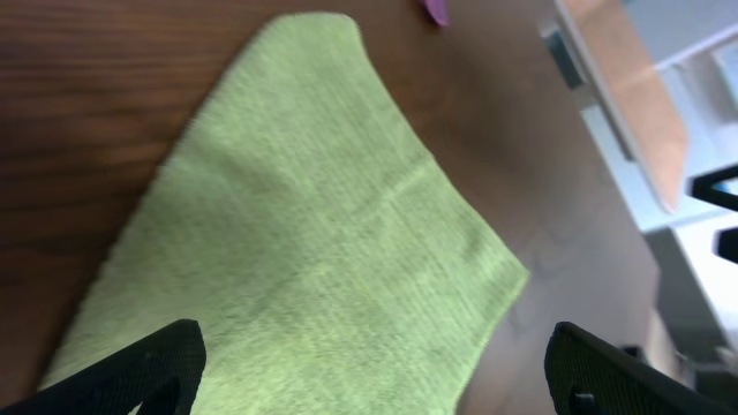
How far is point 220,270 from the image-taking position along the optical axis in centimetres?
19.2

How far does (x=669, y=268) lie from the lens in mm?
2498

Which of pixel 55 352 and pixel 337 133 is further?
pixel 337 133

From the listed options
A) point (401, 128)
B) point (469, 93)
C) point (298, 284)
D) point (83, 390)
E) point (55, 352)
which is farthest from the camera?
point (469, 93)

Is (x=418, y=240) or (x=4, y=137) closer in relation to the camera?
(x=4, y=137)

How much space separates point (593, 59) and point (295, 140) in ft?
3.387

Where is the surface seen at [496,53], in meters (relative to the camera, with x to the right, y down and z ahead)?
(0.188, -0.233, 0.562)

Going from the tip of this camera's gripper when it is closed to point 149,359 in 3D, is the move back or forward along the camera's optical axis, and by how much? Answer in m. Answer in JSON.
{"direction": "back", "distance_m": 0.021}

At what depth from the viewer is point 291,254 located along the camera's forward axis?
0.725 feet

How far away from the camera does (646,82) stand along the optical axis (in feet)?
4.989

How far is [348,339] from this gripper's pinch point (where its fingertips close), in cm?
14.1

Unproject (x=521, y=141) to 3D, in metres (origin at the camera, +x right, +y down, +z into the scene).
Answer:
(0.207, -0.093, 0.516)

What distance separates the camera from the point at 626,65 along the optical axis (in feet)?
4.379

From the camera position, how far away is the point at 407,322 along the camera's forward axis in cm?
26.5

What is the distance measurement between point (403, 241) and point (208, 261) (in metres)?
0.146

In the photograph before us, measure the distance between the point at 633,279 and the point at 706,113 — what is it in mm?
2700

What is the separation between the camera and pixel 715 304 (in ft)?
7.995

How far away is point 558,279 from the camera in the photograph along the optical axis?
452 mm

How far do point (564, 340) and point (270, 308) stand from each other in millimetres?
154

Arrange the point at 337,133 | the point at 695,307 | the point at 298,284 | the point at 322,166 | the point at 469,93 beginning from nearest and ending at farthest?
the point at 298,284, the point at 322,166, the point at 337,133, the point at 469,93, the point at 695,307

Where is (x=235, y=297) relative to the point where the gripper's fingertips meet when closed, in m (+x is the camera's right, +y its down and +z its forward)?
(-0.069, 0.013, 0.097)

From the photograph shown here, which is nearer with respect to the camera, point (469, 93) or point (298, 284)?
point (298, 284)

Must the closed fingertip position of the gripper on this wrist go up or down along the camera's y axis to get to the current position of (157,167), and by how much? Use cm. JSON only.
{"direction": "up", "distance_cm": 5.4}

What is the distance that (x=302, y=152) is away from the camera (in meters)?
0.253

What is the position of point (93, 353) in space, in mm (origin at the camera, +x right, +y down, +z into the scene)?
(-112, 59, 150)

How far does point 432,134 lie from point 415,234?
0.119 meters

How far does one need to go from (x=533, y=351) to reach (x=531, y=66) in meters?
0.500
